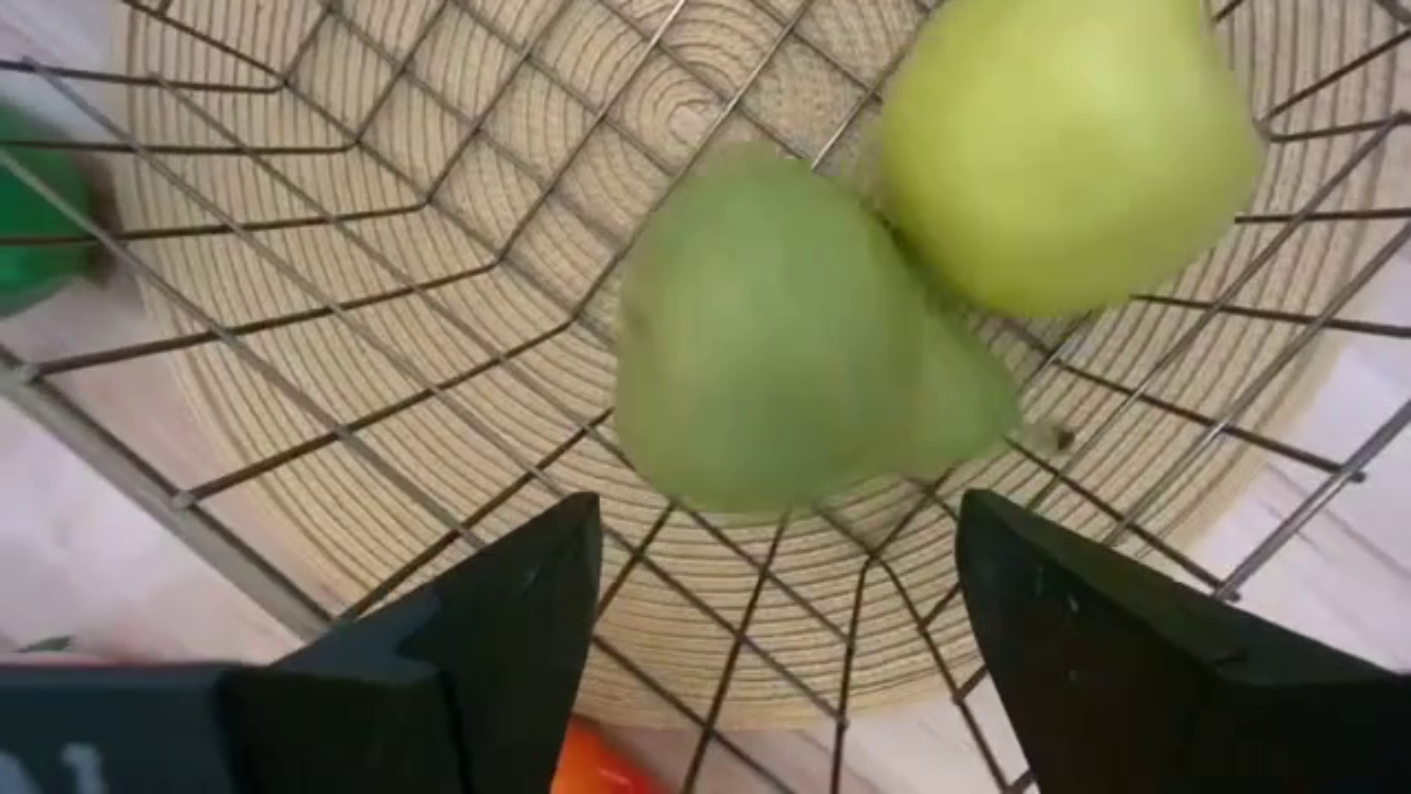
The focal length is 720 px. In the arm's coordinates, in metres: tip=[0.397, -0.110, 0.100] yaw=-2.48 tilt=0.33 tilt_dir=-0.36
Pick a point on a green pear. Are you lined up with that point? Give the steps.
Green pear: at (785, 342)
Where the gripper would land: (807, 438)
Offset right in the image: about -0.001 m
Offset up in the image: about 0.027 m
Image right, in the arm's axes = (cos(yaw), sin(yaw)) = (cos(-2.48), sin(-2.48)) = (-0.789, -0.614)
Image up, in the arm's axes = (-sin(yaw), cos(yaw)) = (0.614, -0.789)
Move = offset right * image right + offset up * image up = -0.001 * (-0.789, -0.614) + 0.027 * (0.614, -0.789) = (0.017, -0.021) m
New position = tip + move = (0.397, -0.110) + (0.017, -0.021) = (0.414, -0.131) m
Distance to move = sqrt(0.017^2 + (-0.021)^2) = 0.027 m
Lined up (within 0.02 m)? 0.027 >= 0.02, so no
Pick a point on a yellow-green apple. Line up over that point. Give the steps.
Yellow-green apple: at (1063, 144)
Where the gripper would land: (807, 438)
Offset right in the image: about 0.047 m
Offset up in the image: about 0.061 m
Image right, in the arm's axes = (cos(yaw), sin(yaw)) = (cos(-2.48), sin(-2.48)) = (-0.789, -0.614)
Image up, in the arm's axes = (-sin(yaw), cos(yaw)) = (0.614, -0.789)
Move = offset right * image right + offset up * image up = 0.047 * (-0.789, -0.614) + 0.061 * (0.614, -0.789) = (0.000, -0.077) m
New position = tip + move = (0.397, -0.110) + (0.000, -0.077) = (0.397, -0.187) m
Distance to move = sqrt(0.000^2 + (-0.077)^2) = 0.077 m
Already lined up (within 0.02 m)? 0.077 >= 0.02, so no
